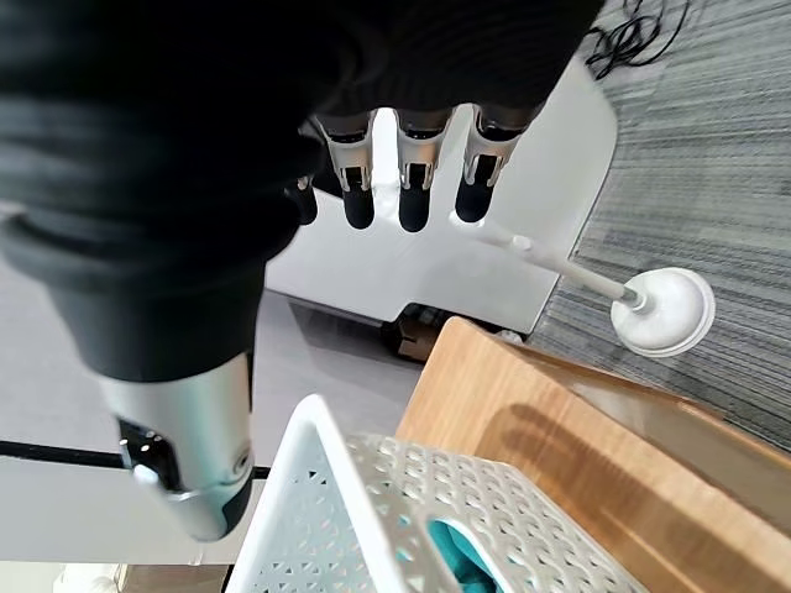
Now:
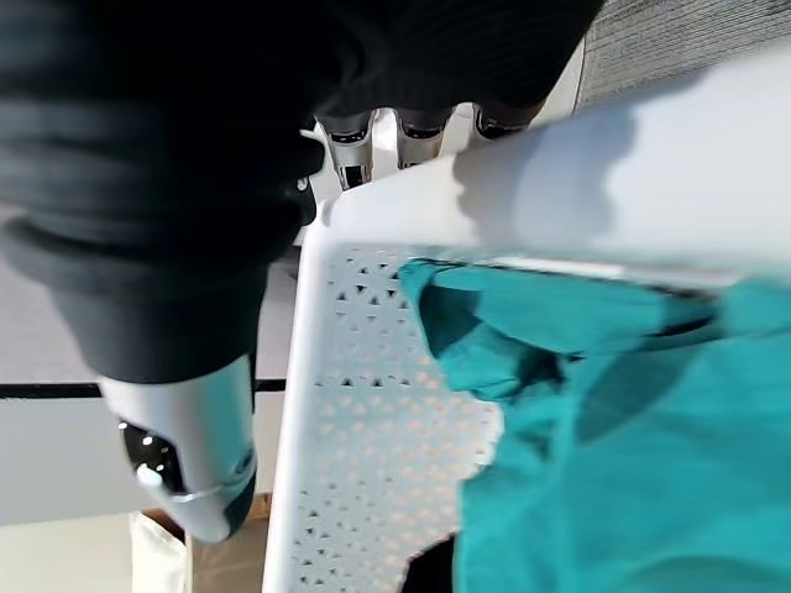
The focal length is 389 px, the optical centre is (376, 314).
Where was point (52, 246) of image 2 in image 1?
on the gripper
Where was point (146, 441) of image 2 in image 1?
on the gripper
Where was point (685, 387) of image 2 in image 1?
out of view
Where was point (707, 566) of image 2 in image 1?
out of view
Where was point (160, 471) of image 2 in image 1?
on the gripper
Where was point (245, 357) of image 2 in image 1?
on the gripper
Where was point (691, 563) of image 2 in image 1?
out of view
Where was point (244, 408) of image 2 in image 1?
on the gripper
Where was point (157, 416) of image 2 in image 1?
on the gripper
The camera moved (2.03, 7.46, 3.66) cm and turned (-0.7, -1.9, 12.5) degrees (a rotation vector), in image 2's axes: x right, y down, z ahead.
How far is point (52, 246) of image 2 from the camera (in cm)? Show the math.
Same point in image 1: it moves with the camera, so can't triangulate
Depth ≈ 4.6 cm
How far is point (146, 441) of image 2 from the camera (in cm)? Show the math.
Same point in image 1: it moves with the camera, so can't triangulate
Depth ≈ 6.4 cm
